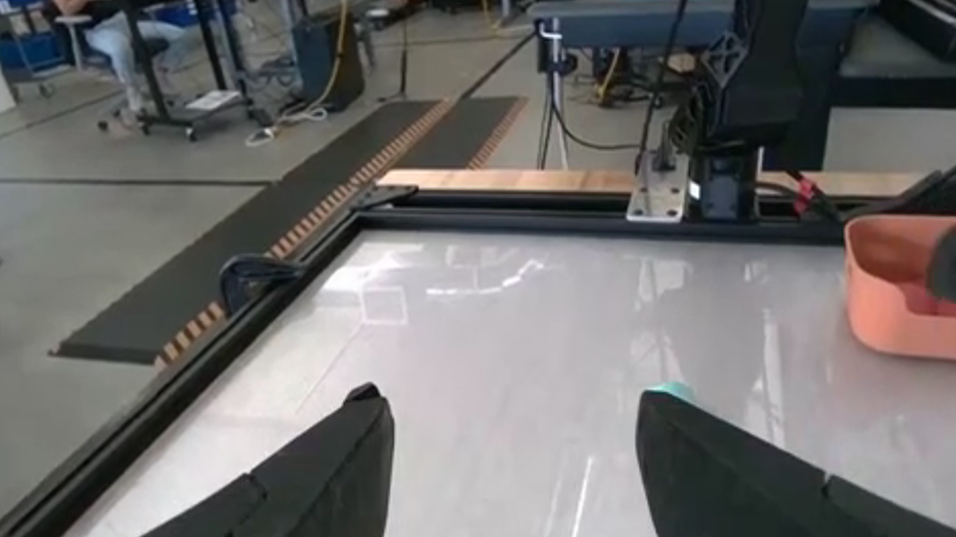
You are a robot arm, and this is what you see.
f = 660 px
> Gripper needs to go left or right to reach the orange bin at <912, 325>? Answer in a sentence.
For alignment with the orange bin at <912, 325>, the direction of travel is right.
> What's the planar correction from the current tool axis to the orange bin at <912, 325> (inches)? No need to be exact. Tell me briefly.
The gripper should go 11 in right and 4 in down.
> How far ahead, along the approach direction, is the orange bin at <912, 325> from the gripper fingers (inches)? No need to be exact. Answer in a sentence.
The gripper's remaining advance to be level with the orange bin at <912, 325> is 11 in.
